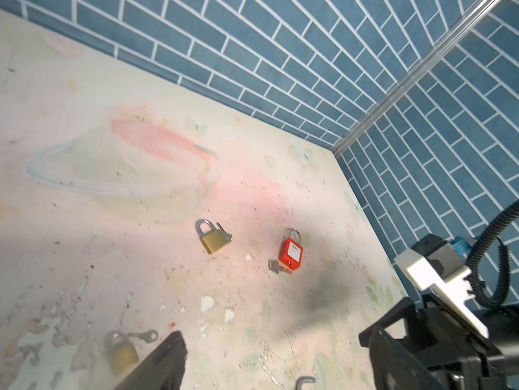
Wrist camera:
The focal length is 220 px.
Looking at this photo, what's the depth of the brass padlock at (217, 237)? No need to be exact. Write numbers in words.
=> Thirty-five centimetres.
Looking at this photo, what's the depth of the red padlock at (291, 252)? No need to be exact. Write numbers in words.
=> Forty-one centimetres.
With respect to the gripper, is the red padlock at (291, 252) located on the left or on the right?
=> Right.
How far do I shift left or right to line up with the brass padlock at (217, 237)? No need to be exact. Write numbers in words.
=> Left nine centimetres.
